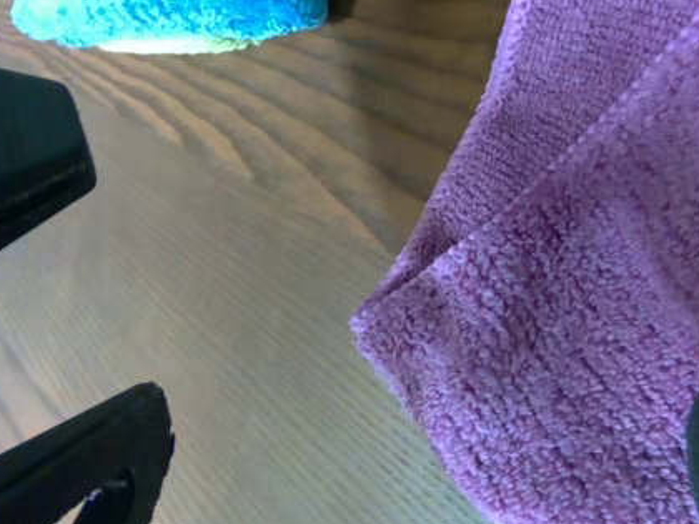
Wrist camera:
For alignment with the soft lilac terry cloth at [684, 240], the direction of travel is right.
To be level with the soft lilac terry cloth at [684, 240], the gripper must still advance 2.1 cm.
In image space, the end effector points at the soft lilac terry cloth at [684, 240] after moving up.
